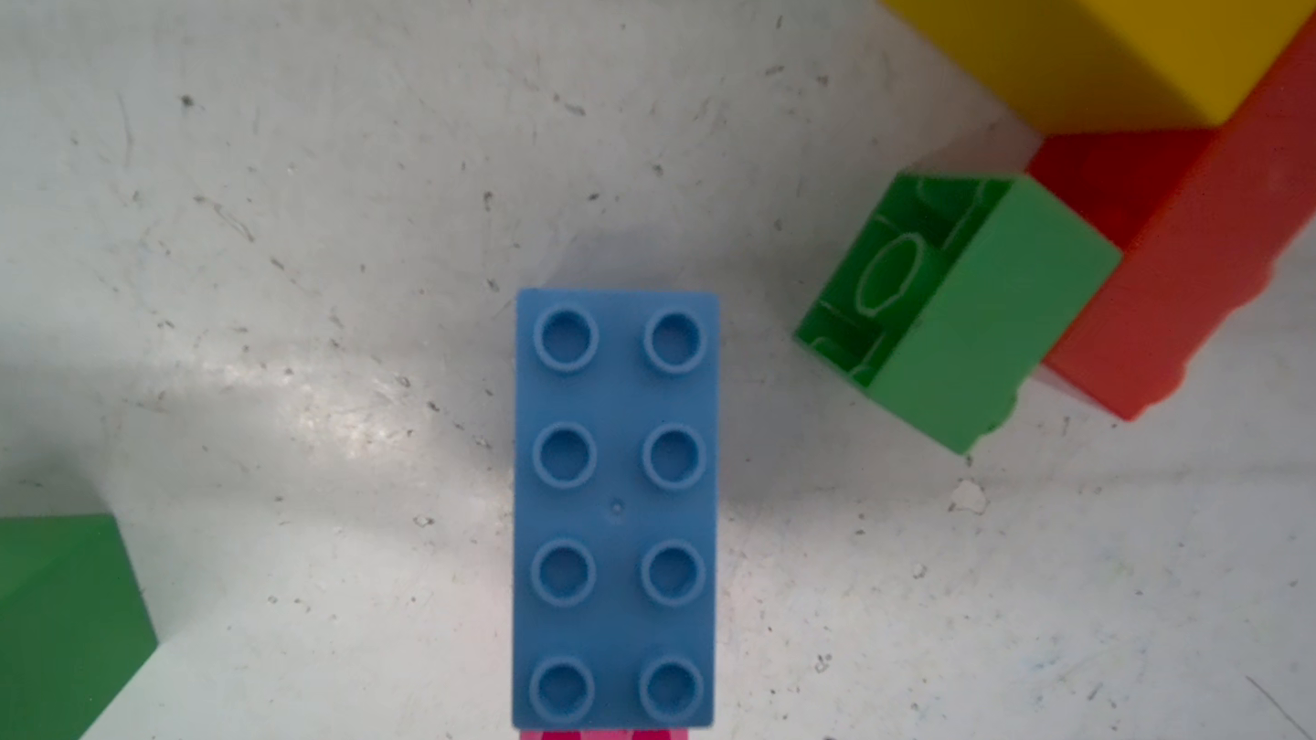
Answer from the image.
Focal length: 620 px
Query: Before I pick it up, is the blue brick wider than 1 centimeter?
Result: Yes
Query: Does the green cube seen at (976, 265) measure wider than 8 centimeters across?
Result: No
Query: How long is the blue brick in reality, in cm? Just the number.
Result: 6.1
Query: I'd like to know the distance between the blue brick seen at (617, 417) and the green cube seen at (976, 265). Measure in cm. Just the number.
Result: 5.2
